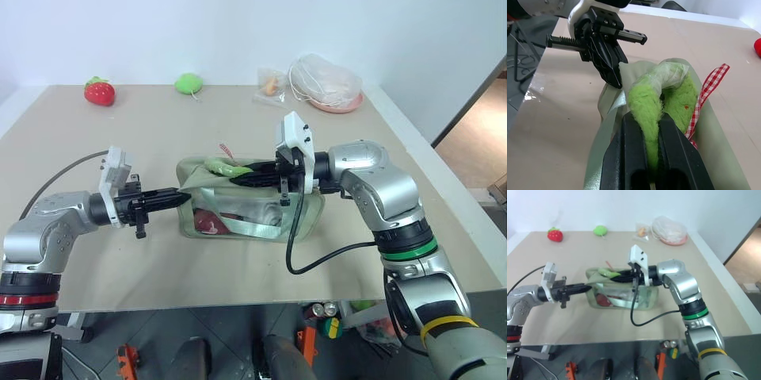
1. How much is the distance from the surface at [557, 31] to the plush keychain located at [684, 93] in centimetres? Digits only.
46.9
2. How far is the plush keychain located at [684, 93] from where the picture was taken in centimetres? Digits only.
10.5
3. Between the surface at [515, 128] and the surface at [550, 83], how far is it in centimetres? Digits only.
11.0
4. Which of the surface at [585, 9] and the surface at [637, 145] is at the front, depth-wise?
surface at [637, 145]
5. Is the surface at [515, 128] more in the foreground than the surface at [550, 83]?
Yes
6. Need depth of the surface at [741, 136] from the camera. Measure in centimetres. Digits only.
33.0
